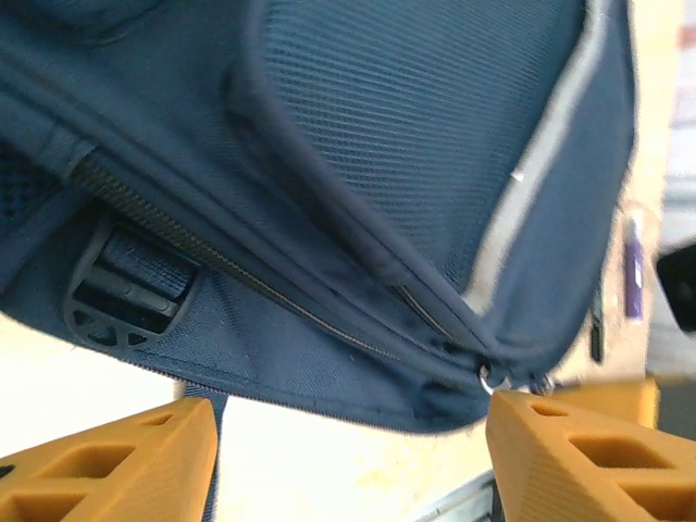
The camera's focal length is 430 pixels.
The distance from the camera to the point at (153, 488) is 6.7 cm.
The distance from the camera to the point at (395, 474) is 28.1 cm.
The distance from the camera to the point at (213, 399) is 19.6 cm.
